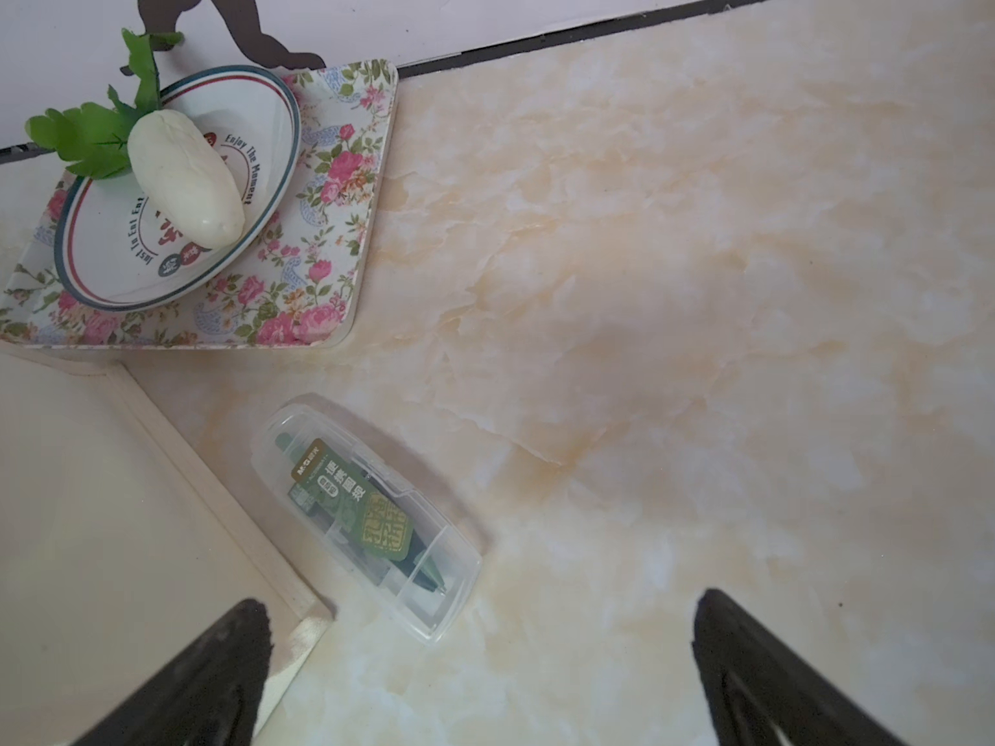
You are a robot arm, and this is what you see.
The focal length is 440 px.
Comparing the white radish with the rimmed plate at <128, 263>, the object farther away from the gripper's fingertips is the rimmed plate.
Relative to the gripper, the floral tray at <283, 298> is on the left.
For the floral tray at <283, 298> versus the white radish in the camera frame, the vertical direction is down.
